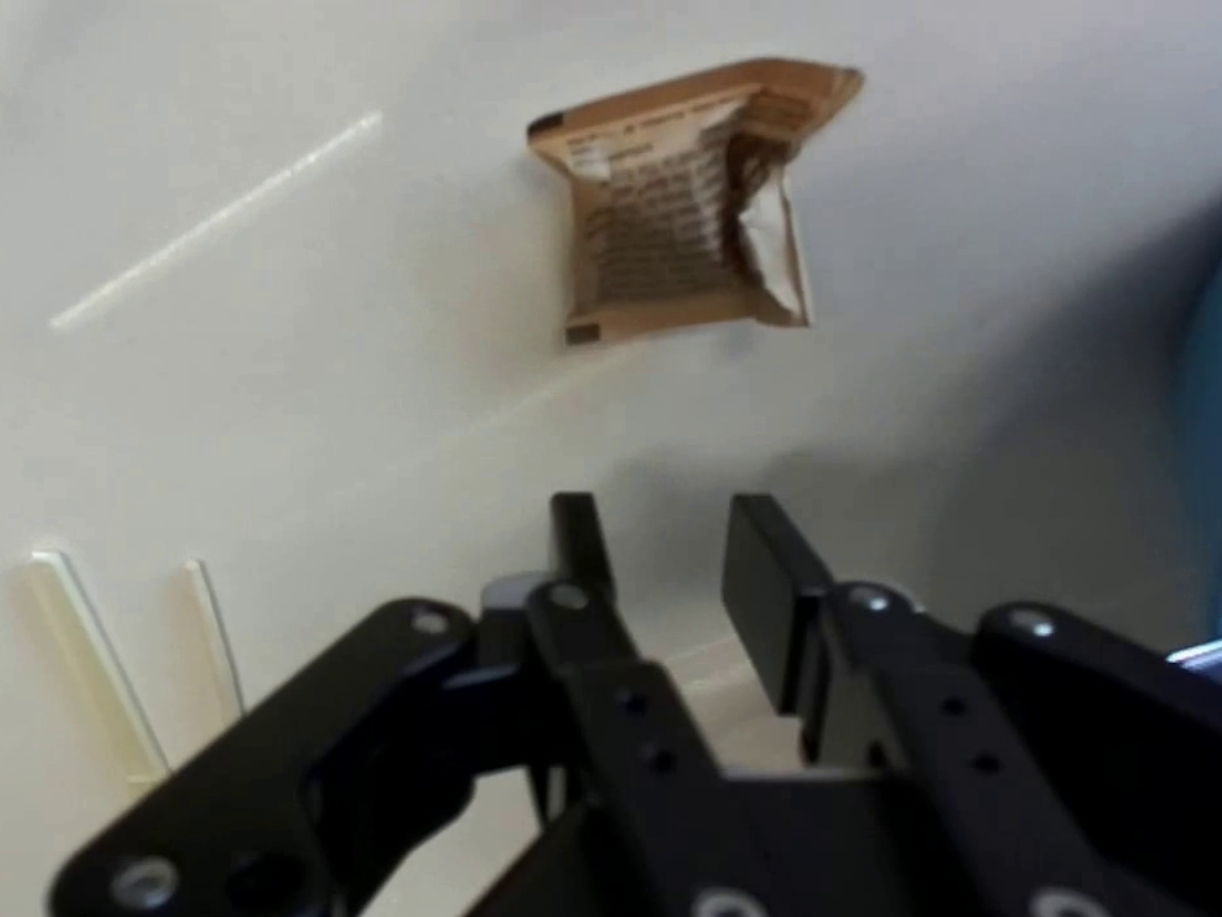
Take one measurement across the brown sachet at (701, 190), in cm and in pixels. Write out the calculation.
Real size ~ 4.6 cm
Endpoints: (691, 73), (714, 322)
Size in the image = sqrt((714 - 691)**2 + (322 - 73)**2) = 250 px
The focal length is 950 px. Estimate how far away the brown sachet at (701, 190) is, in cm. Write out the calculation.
Distance = focal length * real size / size in the image = 950 * 4.6 / 250 = 17.5 cm
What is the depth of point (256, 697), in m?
0.26
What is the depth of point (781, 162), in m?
0.17
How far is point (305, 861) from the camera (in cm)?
8.4
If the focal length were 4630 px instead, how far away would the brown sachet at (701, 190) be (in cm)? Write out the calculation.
Distance = focal length * real size / size in the image = 4630 * 4.6 / 250 = 85.2 cm
